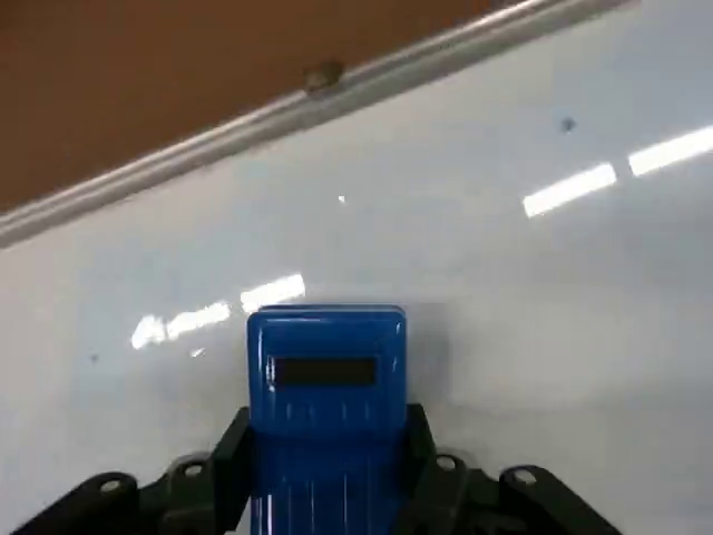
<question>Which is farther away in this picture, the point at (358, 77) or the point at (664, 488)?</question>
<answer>the point at (358, 77)</answer>
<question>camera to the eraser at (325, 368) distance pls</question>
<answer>5 in</answer>
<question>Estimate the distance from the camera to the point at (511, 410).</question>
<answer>6 in</answer>
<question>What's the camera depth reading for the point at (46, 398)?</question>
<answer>8 in</answer>
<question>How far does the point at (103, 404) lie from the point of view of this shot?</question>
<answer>8 in</answer>
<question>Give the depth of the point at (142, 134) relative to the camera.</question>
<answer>8 in</answer>
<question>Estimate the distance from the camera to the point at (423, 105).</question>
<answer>6 in</answer>
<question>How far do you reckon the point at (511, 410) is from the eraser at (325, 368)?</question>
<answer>3 in</answer>
